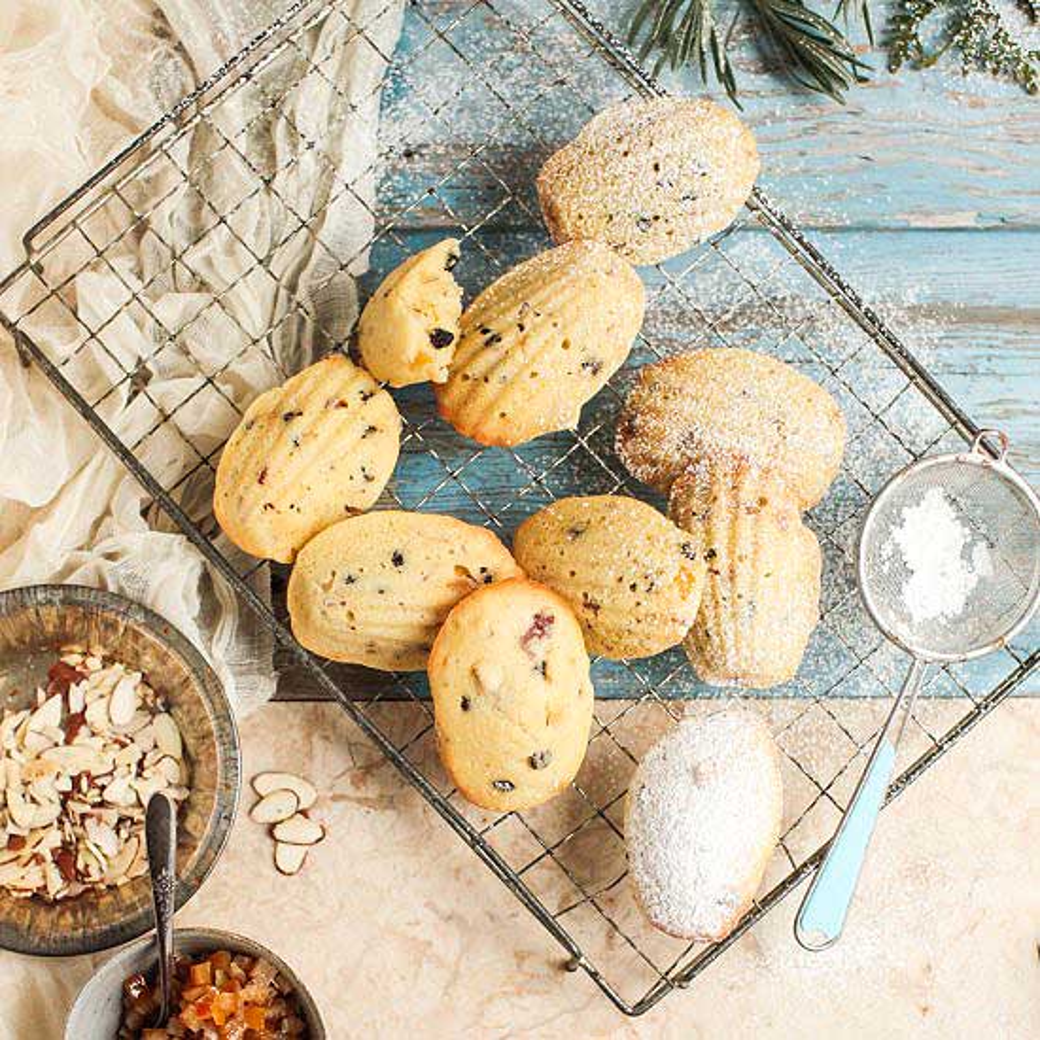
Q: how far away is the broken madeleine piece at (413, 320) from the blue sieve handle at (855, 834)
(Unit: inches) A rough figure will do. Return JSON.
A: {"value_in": 9}
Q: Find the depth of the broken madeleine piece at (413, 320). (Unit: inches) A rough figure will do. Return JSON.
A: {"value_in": 28}
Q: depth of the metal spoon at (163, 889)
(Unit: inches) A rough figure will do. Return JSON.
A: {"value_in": 28}
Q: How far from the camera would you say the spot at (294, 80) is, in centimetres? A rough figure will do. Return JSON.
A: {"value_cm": 78}
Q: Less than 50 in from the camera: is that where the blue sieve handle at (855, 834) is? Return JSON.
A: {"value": true}
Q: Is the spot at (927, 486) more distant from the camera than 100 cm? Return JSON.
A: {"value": false}
